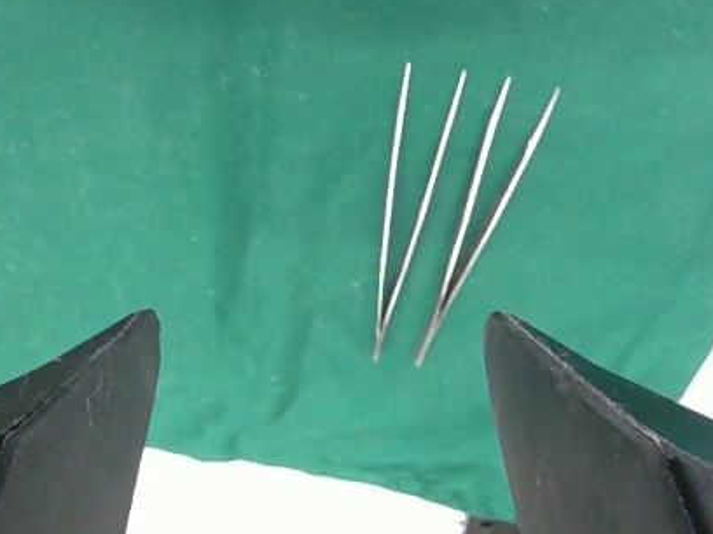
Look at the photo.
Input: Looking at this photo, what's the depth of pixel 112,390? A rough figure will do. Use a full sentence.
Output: Looking through the camera, pixel 112,390 is about 4 in away.
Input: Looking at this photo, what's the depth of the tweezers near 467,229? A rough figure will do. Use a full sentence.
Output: Looking through the camera, the tweezers near 467,229 is about 10 in away.
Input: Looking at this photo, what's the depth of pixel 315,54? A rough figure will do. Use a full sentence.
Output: Looking through the camera, pixel 315,54 is about 8 in away.
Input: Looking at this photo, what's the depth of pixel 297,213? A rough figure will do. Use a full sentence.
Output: Looking through the camera, pixel 297,213 is about 10 in away.
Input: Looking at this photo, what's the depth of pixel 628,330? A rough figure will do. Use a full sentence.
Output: Looking through the camera, pixel 628,330 is about 11 in away.
